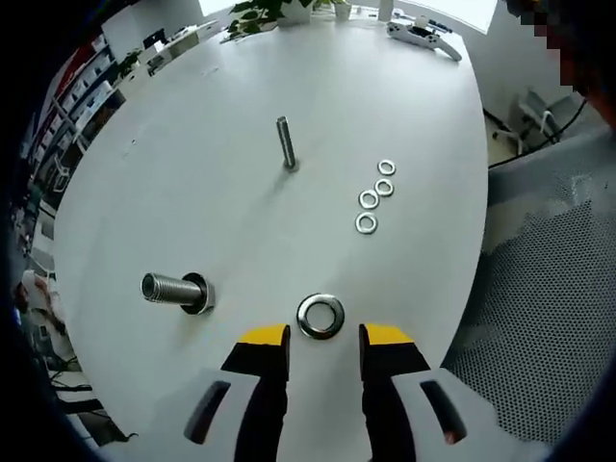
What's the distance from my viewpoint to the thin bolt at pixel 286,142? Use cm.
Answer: ~15.9 centimetres
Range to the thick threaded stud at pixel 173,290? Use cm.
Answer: ~11.0 centimetres
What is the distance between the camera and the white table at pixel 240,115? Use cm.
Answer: ~23.0 centimetres
